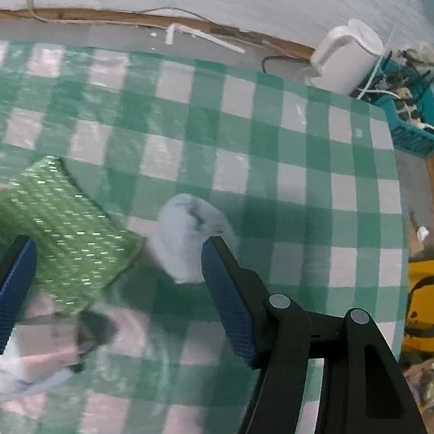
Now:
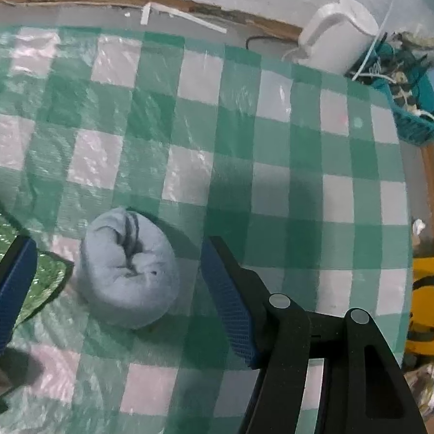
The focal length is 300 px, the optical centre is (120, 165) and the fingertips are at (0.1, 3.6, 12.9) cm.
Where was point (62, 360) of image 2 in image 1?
[134, 321]
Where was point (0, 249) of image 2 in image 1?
[90, 227]
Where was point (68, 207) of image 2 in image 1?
[141, 194]
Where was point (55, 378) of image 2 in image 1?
[128, 337]
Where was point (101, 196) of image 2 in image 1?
[167, 186]
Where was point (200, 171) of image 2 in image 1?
[240, 168]
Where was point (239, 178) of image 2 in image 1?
[268, 175]
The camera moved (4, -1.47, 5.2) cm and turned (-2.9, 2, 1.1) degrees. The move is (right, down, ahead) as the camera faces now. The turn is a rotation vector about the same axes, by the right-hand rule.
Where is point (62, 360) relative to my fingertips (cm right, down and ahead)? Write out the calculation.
In image 1: (134, 321)
Lens distortion: too large to triangulate
Depth by eye ~ 14.7 cm
Right of the camera ~ -3.4 cm
Down from the camera ~ 11.5 cm
From the fingertips = (right, down, depth) - fingertips = (-3.4, 11.5, 14.7) - (0.1, 3.6, 12.9) = (-3.5, 7.9, 1.8) cm
Between the fingers? no
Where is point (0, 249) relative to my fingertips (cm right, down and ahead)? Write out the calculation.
In image 1: (90, 227)
Lens distortion: too large to triangulate
Depth by eye ~ 15.7 cm
Right of the camera ~ -6.9 cm
Down from the camera ~ 4.8 cm
From the fingertips = (right, down, depth) - fingertips = (-6.9, 4.8, 15.7) - (0.1, 3.6, 12.9) = (-7.0, 1.2, 2.8) cm
Between the fingers? no
